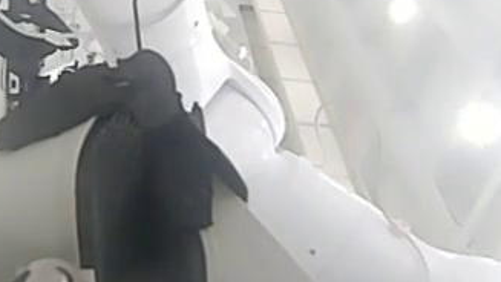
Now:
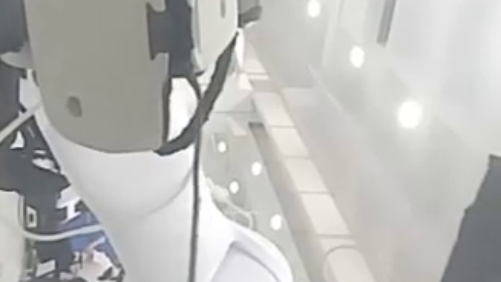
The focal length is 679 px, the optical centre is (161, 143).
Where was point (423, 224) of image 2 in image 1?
[400, 119]
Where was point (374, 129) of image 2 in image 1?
[364, 21]
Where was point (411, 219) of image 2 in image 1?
[389, 113]
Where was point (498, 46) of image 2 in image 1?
out of view
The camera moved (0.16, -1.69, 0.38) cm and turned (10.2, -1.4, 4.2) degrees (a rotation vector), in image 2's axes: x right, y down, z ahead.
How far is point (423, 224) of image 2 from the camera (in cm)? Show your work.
Same point in image 1: (400, 119)
Lens distortion: small
Corrected for the turn = (400, 119) rotated by (-10.2, 1.4, -4.2) degrees = (423, 222)
Shift in y = 222 - 224 = -2 px, too small to triangulate
Depth: about 594.4 cm
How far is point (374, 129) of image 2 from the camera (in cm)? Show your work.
Same point in image 1: (364, 21)
Lens distortion: small
Corrected for the turn = (364, 21) rotated by (-10.2, 1.4, -4.2) degrees = (373, 128)
Shift in x = 373 - 374 = -1 px, too small to triangulate
Depth: about 645.4 cm
